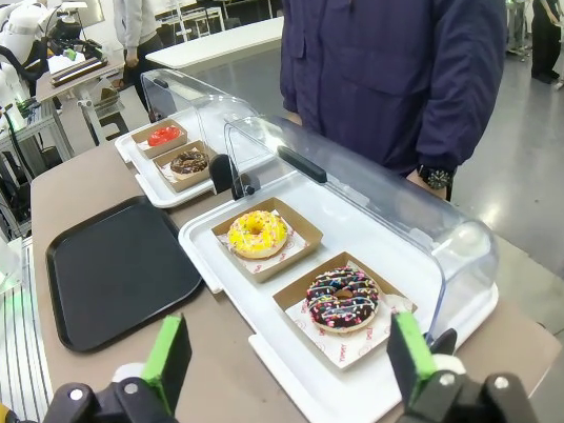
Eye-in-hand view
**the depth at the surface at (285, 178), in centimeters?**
72.8

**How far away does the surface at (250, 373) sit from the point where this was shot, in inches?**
17.4

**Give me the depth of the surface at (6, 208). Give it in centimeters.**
192.3

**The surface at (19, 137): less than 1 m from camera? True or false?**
False.

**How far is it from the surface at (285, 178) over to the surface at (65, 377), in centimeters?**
52.1

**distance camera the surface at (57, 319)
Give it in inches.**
20.8

